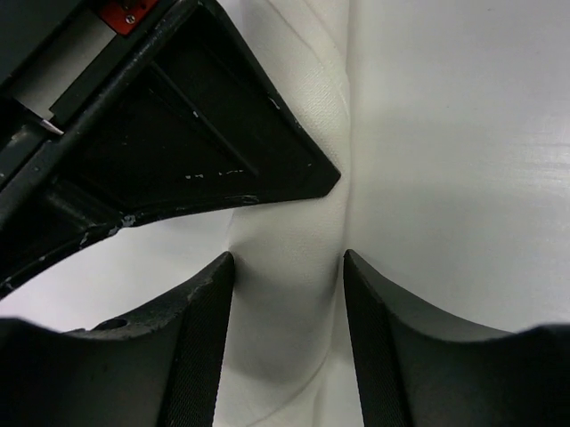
Question: Find out if the spot at pixel (364, 23) is farther than 0.22 meters from the camera
Return a boolean.
Answer: false

Question: Would you say the spot at pixel (90, 180) or the spot at pixel (530, 155) is farther from the camera?
Answer: spot at pixel (530, 155)

Question: At what distance from the camera does the spot at pixel (118, 294) appear (m)? A rough figure will do. Just the number.
Answer: 0.26

Question: Which one's nearer, the spot at pixel (394, 45) or the spot at pixel (412, 340)?
Answer: spot at pixel (412, 340)

Question: how far away is the spot at pixel (394, 45) from the spot at pixel (530, 155)
Give it in m. A rough figure will do. Just the number.
Answer: 0.07

